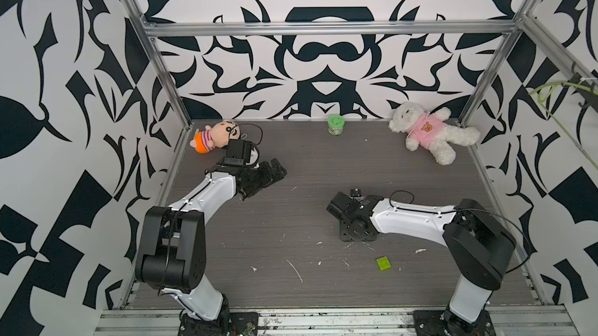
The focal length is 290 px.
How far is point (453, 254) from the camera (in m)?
0.484
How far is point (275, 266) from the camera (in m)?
0.856
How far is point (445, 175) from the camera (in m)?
1.046
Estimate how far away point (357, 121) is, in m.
1.238
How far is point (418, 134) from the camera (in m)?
1.102
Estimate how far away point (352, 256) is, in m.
0.878
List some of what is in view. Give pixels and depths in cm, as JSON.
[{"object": "white teddy bear pink shirt", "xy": [428, 131], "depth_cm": 108.9}, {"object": "aluminium front rail", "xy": [526, 329], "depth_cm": 77.1}, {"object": "green lidded plastic jar", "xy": [336, 122], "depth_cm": 115.5}]
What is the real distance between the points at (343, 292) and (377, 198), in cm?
32.4
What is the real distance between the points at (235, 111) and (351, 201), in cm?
71.7
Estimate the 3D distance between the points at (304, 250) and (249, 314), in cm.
22.6
